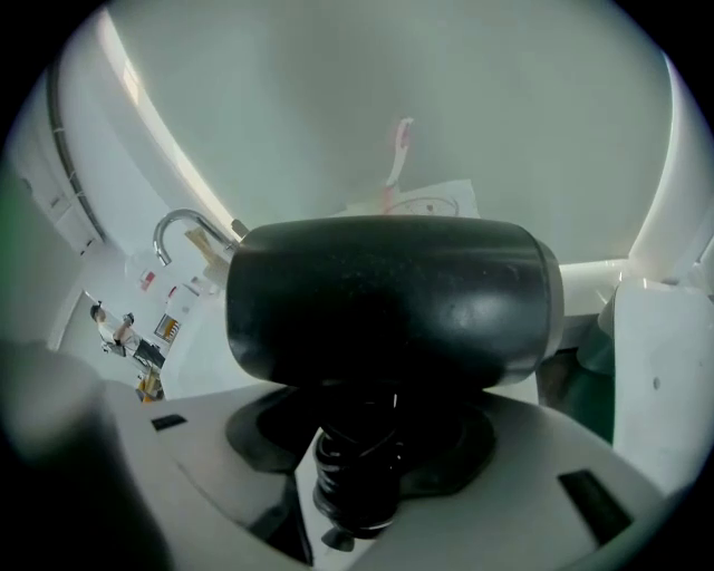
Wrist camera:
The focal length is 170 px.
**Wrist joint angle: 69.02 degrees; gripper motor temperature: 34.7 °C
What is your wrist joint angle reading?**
69.02 degrees.

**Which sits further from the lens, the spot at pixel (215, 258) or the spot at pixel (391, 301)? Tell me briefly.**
The spot at pixel (215, 258).

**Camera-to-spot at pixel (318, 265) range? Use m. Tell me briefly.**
It's 0.058 m away.

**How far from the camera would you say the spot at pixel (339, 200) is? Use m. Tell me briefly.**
Roughly 0.423 m.

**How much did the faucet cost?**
I can't tell from the photo.

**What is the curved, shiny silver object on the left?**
A faucet.

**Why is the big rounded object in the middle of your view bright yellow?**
It isn't yellow; the big rounded object in the middle is black.

